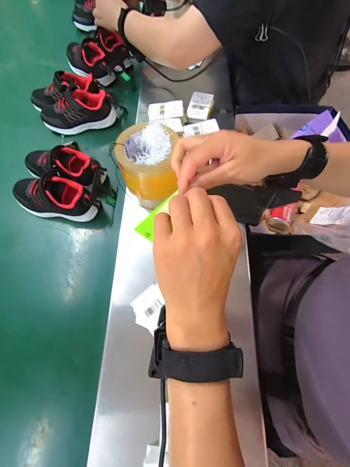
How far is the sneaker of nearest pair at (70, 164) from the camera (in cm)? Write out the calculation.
Edge pixels: (25, 158), (107, 174)
Real size across the view ≈ 17.9 cm
Size in the image = sqrt((107 - 25)^2 + (174 - 158)^2) = 84 px
Focal length ≈ 210 px
Depth = focal length * real size / size in the image = 210 * 17.9 / 84 = 44.7 cm
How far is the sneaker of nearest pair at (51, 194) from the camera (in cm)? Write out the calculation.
Edge pixels: (12, 192), (101, 203)
Real size across the view ≈ 18.1 cm
Size in the image = sqrt((101 - 12)^2 + (203 - 192)^2) = 90 px
Depth = focal length * real size / size in the image = 210 * 18.1 / 90 = 42.2 cm
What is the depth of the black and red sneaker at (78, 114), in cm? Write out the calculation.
Edge pixels: (40, 117), (112, 102)
Real size across the view ≈ 17.9 cm
Size in the image = sqrt((112 - 40)^2 + (117 - 102)^2) = 74 px
Depth = focal length * real size / size in the image = 210 * 17.9 / 74 = 50.8 cm
